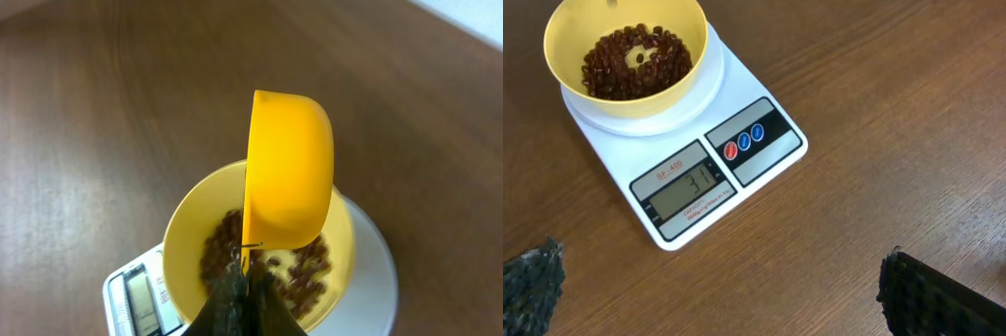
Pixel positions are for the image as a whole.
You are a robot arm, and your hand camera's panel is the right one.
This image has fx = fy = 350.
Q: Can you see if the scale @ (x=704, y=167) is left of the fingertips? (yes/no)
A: Yes
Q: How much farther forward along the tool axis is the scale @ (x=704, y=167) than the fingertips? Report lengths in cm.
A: 17.7 cm
